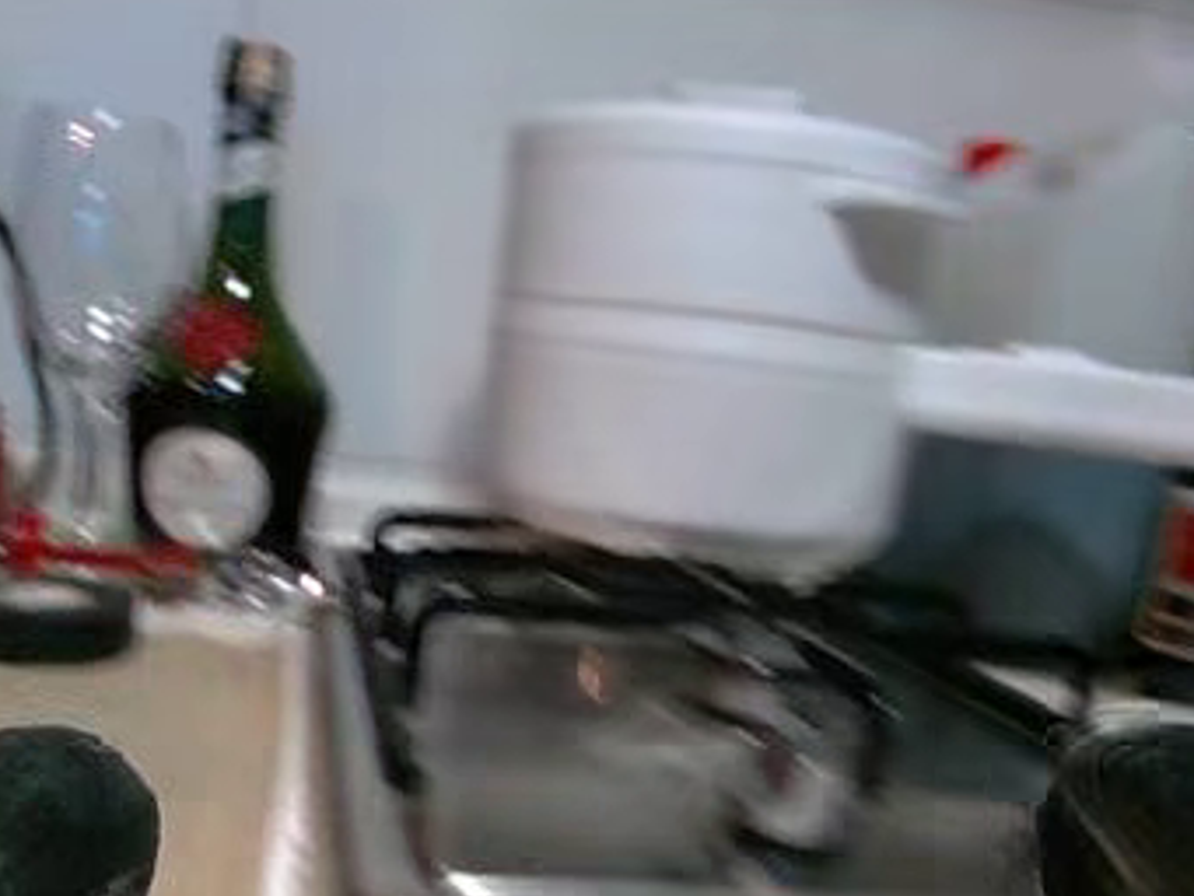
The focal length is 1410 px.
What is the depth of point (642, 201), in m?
0.530
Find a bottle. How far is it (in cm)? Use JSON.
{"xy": [225, 400], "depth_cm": 62.6}
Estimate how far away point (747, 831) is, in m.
0.321
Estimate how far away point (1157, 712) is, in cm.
59.4
